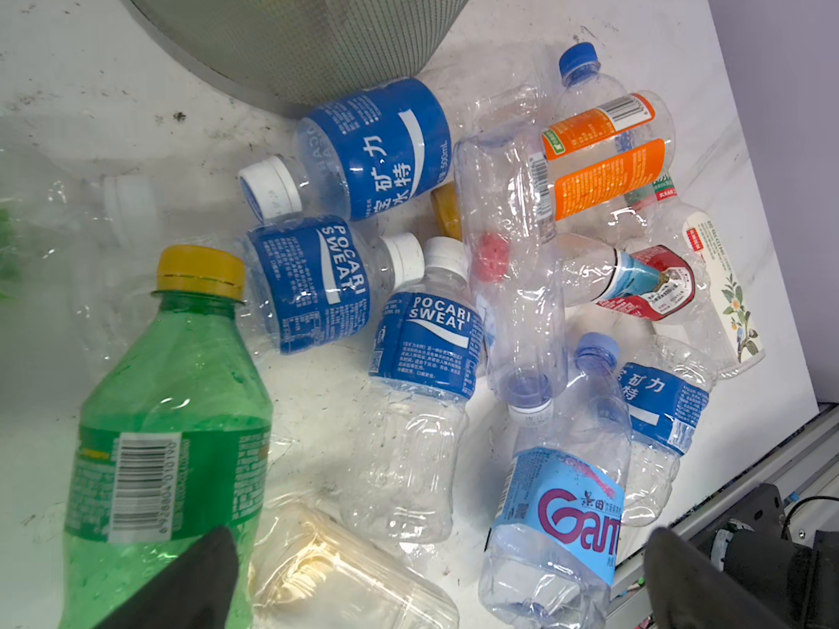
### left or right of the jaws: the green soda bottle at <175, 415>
left

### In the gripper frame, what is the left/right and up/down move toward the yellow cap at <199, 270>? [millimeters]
left by 89, up by 35

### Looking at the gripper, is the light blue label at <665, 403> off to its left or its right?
right

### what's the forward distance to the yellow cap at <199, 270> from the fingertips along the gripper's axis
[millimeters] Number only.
83

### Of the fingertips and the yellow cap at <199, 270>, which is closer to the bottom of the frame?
the fingertips

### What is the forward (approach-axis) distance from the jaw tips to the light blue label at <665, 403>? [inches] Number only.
7

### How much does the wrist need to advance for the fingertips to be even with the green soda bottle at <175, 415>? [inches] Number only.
2

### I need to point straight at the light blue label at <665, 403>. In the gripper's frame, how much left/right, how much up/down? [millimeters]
right by 161, down by 93

